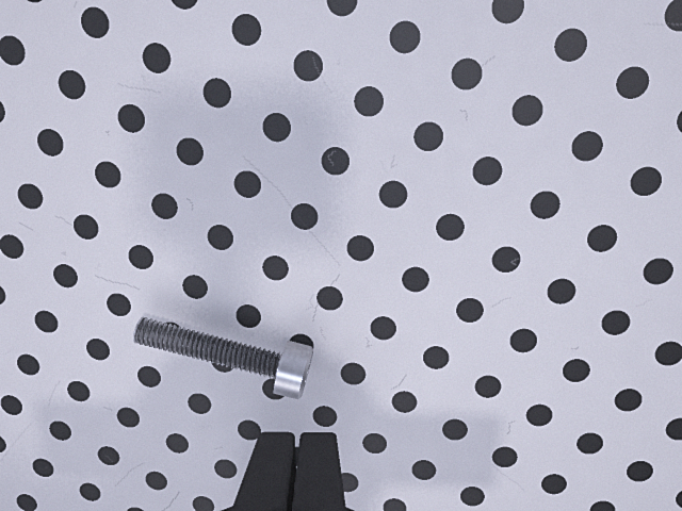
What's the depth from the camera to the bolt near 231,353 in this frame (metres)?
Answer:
0.173
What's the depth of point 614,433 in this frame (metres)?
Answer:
0.180
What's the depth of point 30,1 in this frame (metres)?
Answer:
0.157
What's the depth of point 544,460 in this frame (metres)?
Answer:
0.185
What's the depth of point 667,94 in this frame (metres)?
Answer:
0.148
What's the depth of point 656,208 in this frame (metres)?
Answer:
0.157
